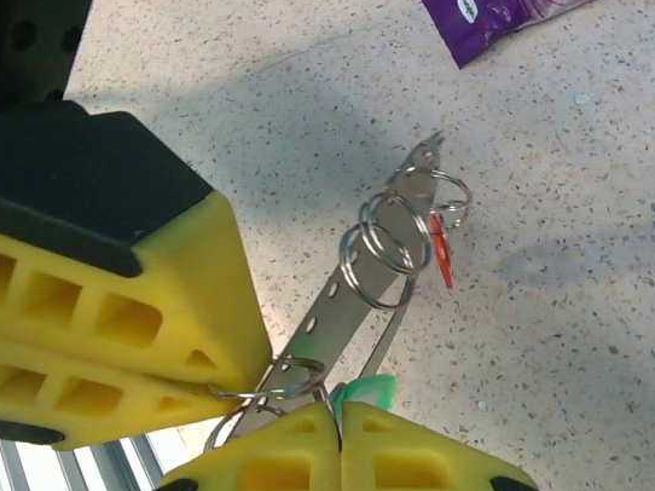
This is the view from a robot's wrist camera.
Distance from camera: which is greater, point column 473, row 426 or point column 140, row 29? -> point column 140, row 29
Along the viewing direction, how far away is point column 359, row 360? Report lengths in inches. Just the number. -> 9.1
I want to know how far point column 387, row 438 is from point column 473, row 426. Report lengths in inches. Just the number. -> 6.0
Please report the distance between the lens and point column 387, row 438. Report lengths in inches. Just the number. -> 2.9
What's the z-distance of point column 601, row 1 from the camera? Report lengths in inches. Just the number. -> 11.0
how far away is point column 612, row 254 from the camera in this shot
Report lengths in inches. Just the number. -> 8.7
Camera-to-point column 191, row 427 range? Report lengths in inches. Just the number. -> 9.5
